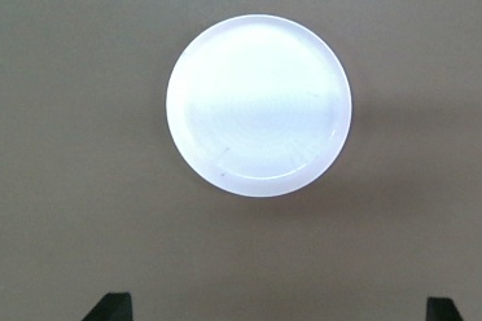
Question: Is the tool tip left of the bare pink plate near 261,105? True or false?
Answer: False

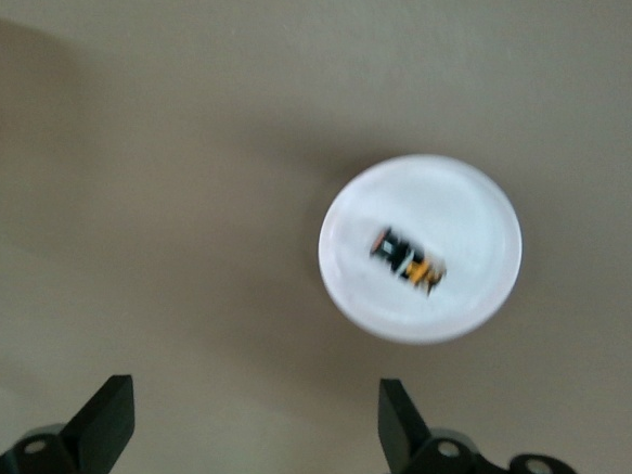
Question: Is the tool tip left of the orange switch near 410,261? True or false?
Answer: True

